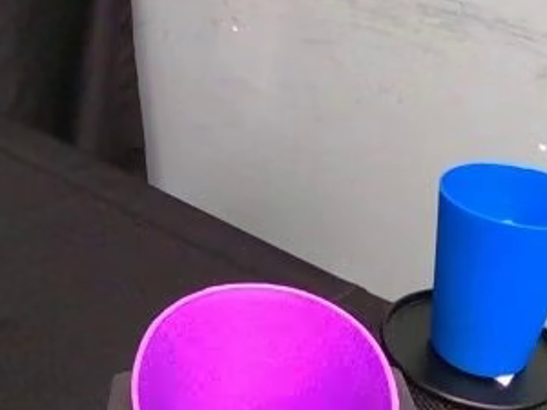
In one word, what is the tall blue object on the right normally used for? Drinking
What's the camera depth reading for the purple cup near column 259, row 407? 174 mm
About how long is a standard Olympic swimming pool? An Olympic swimming pool is 50 metres long.
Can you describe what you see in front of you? A bright pink-purple cup or bowl-like container is at the bottom of the view, seen from above its rim. To the right, a blue cup stands on a round black base. Behind them are a pale, scuffed panel and dark fabric-like surfaces.
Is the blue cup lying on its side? No, it's upright.
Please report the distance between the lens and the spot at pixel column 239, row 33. 913 mm
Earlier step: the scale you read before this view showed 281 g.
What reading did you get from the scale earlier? The scale read 281 g.
